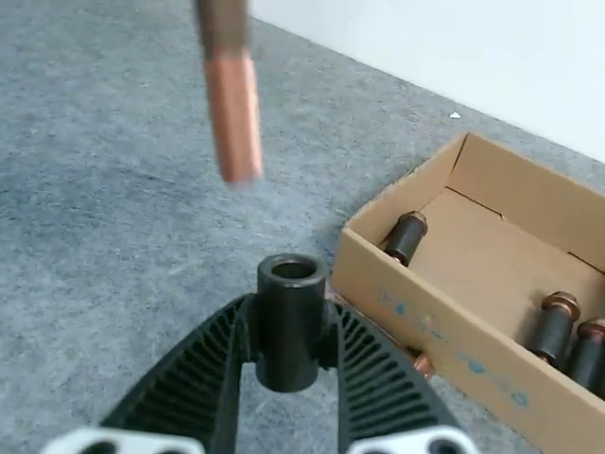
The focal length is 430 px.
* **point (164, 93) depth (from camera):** 41.1 cm
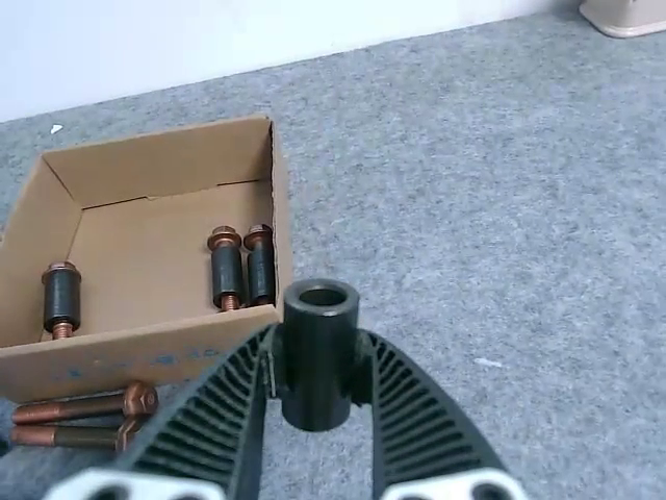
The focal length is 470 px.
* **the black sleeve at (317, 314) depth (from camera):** 10.0 cm
